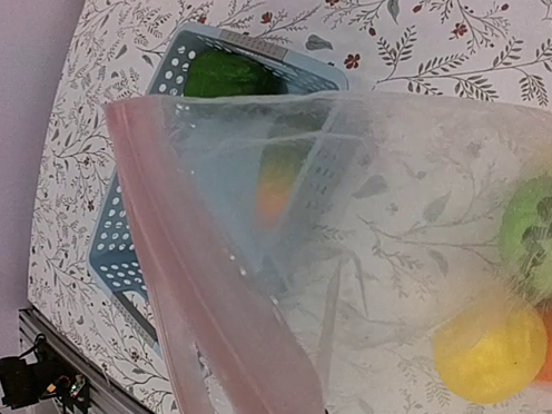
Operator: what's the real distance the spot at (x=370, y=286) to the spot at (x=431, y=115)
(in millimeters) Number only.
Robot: 157
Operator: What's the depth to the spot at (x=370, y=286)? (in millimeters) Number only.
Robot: 315
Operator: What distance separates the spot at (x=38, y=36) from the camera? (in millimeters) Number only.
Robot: 637
